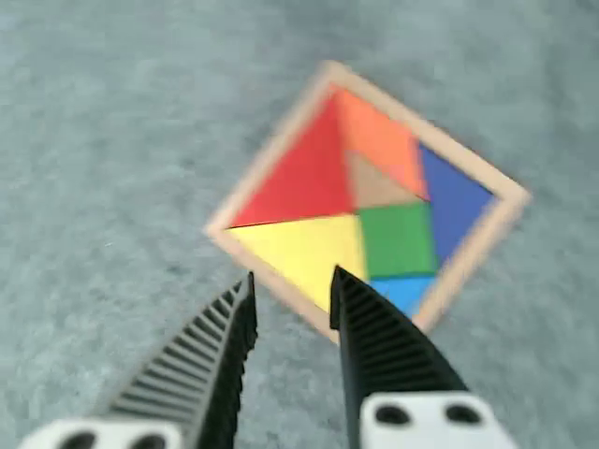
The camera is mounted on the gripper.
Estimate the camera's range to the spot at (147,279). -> 22.4 cm
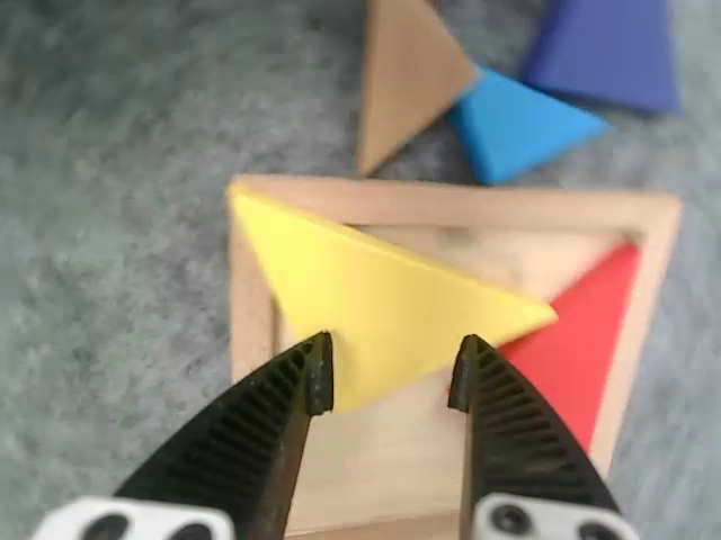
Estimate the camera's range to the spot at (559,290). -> 15.4 cm
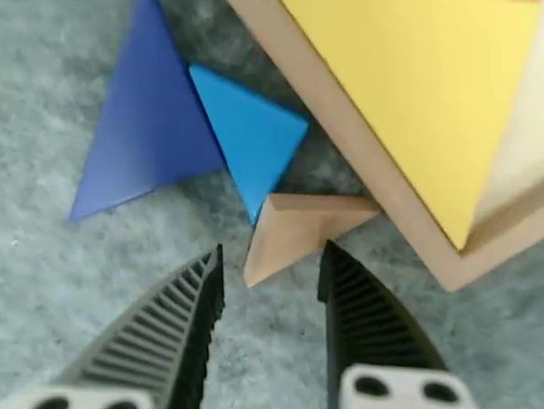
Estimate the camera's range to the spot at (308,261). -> 12.9 cm
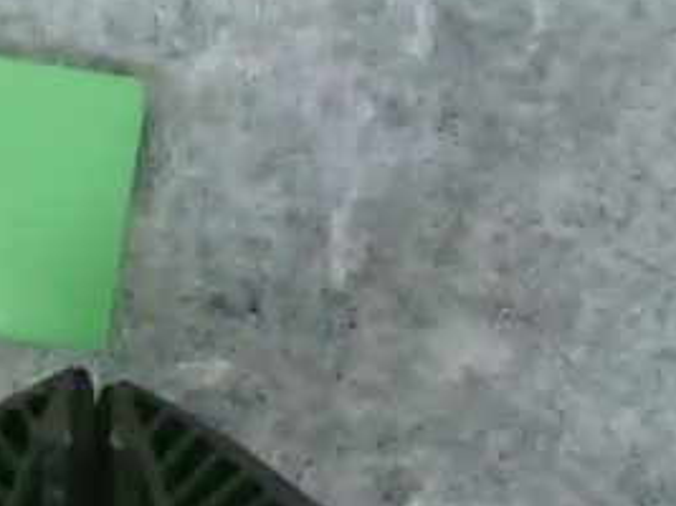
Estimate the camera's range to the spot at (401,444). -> 16.2 cm
